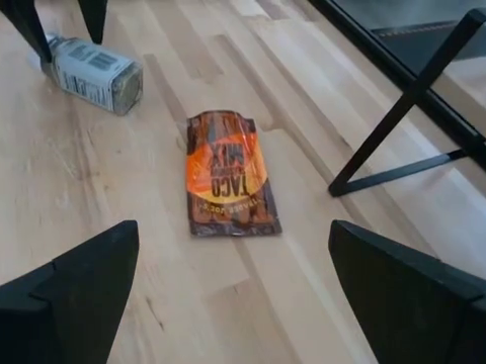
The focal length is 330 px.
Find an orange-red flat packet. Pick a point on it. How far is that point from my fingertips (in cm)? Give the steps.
Where the fingertips would meet: pixel (237, 235), depth ≈ 10.9 cm
Orange-red flat packet: pixel (229, 186), depth ≈ 29.9 cm
Ahead = object depth - fingertip depth = 29.9 - 10.9 = 19.0 cm
Right of the fingertips ≈ 1.0 cm
Down from the fingertips ≈ -1.2 cm
Distance = √(ahead² + right² + down²) = √(19.0² + 1.0² + (-1.2)²) = 19.1 cm
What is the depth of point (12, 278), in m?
0.235
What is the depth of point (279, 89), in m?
0.405
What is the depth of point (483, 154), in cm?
37.5
